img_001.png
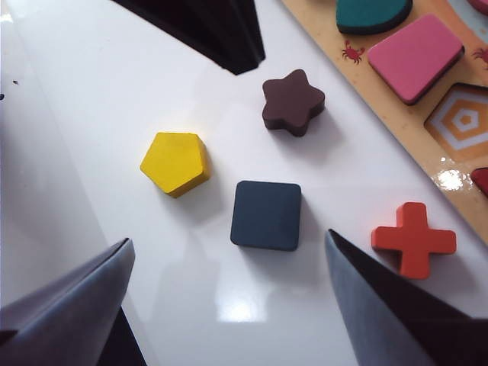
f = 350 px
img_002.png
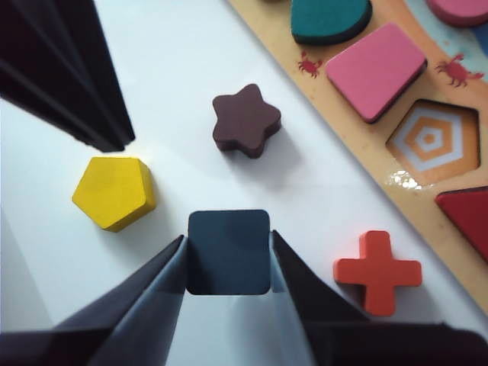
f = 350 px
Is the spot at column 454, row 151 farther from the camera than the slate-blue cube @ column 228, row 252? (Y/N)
Y
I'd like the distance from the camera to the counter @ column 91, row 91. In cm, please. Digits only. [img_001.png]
22
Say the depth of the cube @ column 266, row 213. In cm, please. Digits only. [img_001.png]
17
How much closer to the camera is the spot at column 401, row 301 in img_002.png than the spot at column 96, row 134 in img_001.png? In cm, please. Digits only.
6
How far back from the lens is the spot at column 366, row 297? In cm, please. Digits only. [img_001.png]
8
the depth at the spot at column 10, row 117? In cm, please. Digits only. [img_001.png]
23
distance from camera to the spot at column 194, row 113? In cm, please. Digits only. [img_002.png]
18
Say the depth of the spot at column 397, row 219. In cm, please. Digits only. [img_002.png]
16
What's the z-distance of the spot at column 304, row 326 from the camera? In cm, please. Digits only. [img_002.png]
6
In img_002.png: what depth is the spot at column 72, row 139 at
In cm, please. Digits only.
18
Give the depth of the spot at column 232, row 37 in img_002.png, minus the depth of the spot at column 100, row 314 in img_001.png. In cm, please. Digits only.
10
